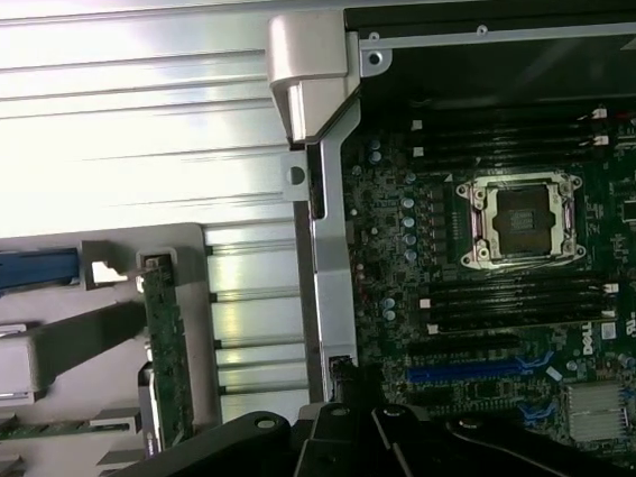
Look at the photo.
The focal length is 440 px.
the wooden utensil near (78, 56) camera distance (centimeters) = Not in view
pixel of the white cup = No white cup in view
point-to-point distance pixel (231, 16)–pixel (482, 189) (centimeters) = 24.6
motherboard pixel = (514, 312)
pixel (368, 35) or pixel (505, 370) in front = pixel (368, 35)
